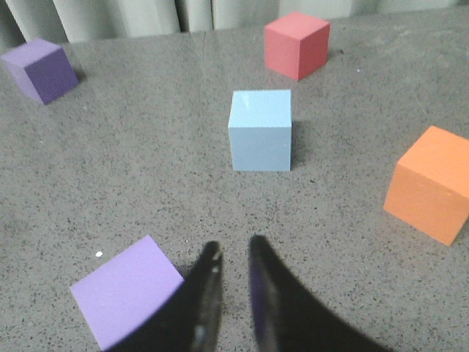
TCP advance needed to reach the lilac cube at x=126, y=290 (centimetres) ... 9
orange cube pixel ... x=430, y=183
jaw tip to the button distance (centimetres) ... not in frame
